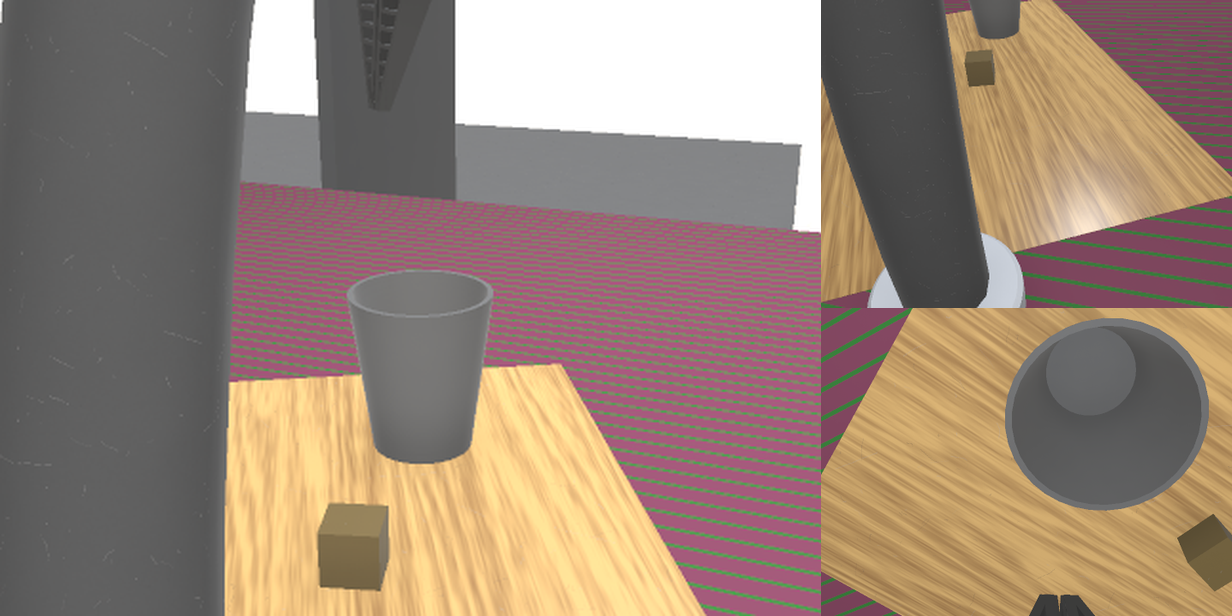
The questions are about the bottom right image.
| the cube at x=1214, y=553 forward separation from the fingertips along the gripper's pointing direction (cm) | 17.5 |
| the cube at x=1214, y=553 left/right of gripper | right |
